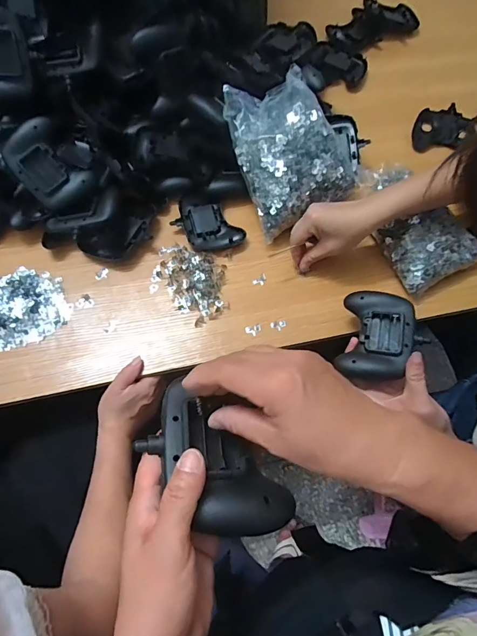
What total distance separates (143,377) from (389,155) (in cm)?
54.6

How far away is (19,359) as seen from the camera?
547 millimetres

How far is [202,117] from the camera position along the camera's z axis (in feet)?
2.062

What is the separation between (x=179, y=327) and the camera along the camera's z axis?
1.830 ft

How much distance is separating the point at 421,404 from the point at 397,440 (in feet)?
0.826

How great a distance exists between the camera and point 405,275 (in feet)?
1.852

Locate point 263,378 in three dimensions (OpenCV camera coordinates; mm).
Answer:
(15, 36, 226)

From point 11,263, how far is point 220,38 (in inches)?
20.63

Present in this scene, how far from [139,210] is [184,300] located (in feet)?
0.582

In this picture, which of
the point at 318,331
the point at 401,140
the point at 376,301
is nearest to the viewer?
the point at 376,301

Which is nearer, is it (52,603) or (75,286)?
(52,603)

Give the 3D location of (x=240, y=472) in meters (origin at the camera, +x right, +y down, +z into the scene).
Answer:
(0.001, 0.106, 0.264)

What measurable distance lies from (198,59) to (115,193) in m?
0.247

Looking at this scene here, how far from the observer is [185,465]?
245mm

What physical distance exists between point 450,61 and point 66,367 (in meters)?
0.841

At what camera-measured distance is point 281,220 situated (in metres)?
0.580

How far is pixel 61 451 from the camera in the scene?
57.8 centimetres

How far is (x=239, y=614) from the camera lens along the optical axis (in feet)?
1.096

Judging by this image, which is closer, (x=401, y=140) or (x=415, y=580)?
(x=415, y=580)

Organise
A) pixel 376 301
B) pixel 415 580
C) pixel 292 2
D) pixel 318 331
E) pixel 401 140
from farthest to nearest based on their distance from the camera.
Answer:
pixel 292 2 → pixel 401 140 → pixel 318 331 → pixel 376 301 → pixel 415 580

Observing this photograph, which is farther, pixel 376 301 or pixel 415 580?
pixel 376 301

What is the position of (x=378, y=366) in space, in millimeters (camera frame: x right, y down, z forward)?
(173, 60, 473)

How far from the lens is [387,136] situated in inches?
26.58
